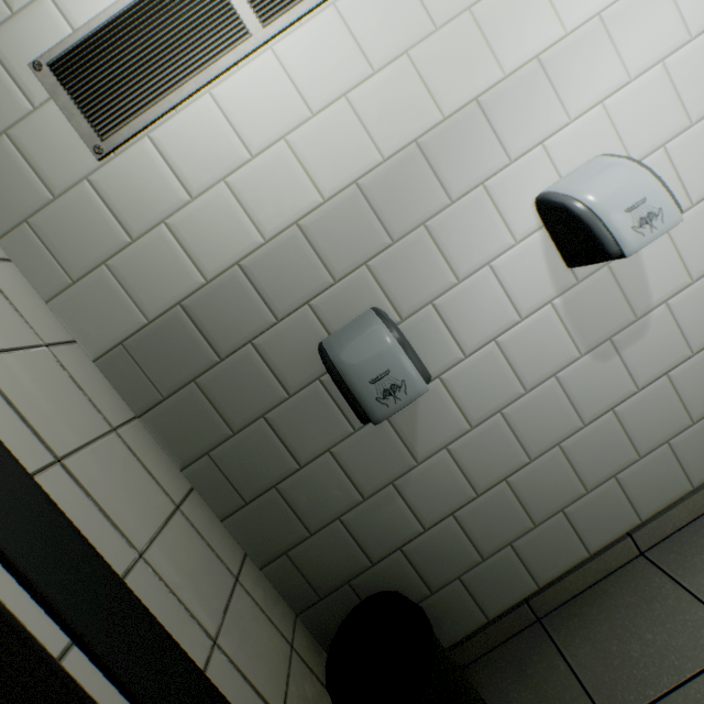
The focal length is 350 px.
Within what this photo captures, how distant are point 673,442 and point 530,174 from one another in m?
1.20

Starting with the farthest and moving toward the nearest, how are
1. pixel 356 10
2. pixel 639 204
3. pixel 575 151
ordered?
pixel 575 151 → pixel 356 10 → pixel 639 204

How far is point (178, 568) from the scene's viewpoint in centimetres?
105

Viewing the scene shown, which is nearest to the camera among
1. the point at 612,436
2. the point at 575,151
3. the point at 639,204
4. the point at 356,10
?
the point at 639,204

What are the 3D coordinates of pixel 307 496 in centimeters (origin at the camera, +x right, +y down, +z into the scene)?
(-17, 56, 136)

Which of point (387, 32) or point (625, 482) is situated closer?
point (387, 32)

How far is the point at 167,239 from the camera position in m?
1.22

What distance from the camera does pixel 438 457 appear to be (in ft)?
4.49

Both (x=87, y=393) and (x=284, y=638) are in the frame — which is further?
(x=284, y=638)

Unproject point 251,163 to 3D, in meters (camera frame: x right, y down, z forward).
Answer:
(-0.34, -0.64, 1.20)

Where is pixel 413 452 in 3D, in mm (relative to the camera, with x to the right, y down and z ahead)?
(236, 389, 1359)

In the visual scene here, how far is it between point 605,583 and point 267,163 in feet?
6.80

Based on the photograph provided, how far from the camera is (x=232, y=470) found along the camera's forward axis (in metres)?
1.33

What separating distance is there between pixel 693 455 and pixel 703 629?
0.61 metres

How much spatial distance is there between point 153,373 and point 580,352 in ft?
5.22

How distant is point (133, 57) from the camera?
1.13 meters

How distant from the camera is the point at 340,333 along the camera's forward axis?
1.22m

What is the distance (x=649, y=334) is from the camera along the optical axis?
135 centimetres

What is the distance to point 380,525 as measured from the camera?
139 cm

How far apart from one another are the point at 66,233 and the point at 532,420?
5.94 ft

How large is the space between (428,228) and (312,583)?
144 cm

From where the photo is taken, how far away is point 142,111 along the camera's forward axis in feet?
3.77

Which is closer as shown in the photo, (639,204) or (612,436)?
(639,204)
